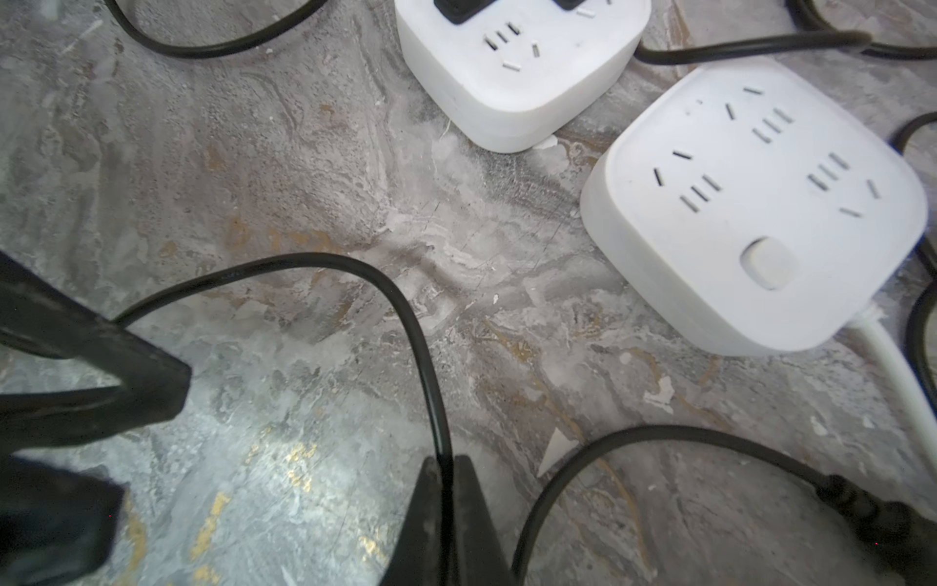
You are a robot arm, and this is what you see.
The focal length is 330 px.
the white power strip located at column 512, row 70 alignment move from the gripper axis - 2.5 centimeters right, then 10.3 centimeters up
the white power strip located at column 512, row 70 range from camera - 13.8 centimeters
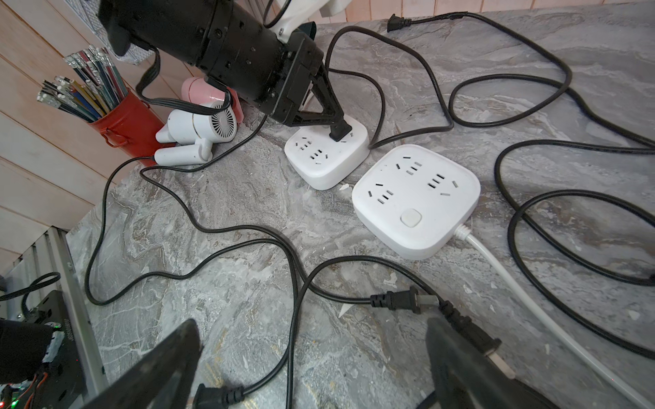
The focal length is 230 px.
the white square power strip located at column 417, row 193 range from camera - 22.1 centimeters
